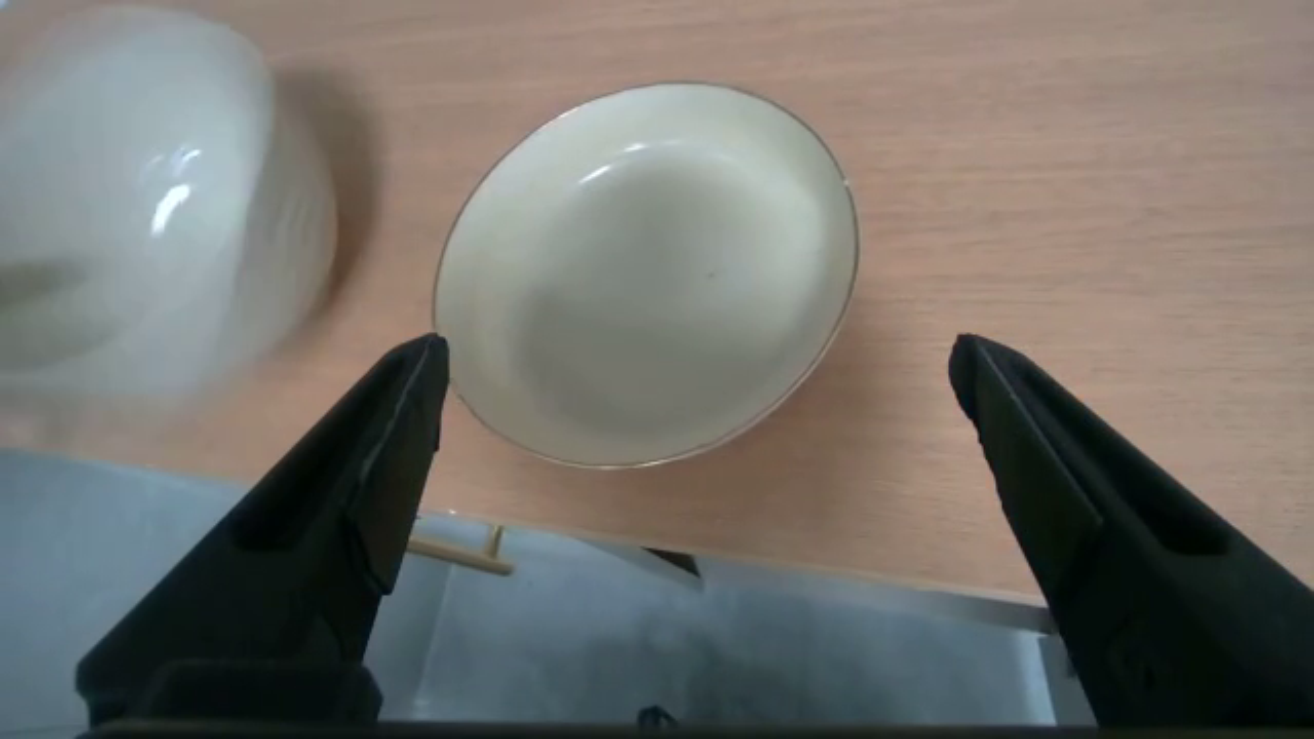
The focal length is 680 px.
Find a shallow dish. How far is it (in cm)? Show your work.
Position in the image: (647, 265)
Edges: (438, 276), (855, 276)
Size in the image = 855 - 438 = 417 px
Real size ≈ 15.4 cm
Distance from the camera = focal length × real size / size in the image = 680 × 15.4 / 417 = 25.1 cm
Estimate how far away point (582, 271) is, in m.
0.27
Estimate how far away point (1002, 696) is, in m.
0.81
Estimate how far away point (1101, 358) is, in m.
0.20
